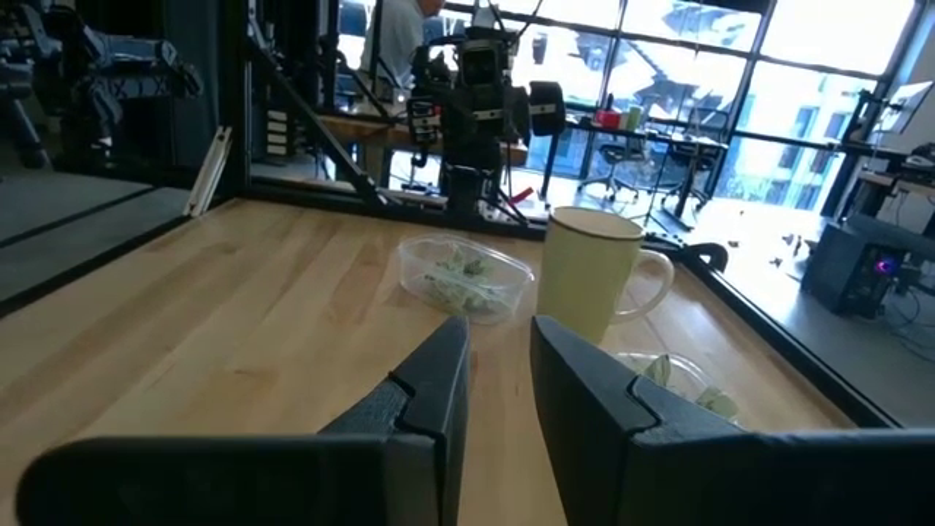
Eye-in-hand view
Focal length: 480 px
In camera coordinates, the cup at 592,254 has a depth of 434mm.
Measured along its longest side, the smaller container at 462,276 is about 138mm.
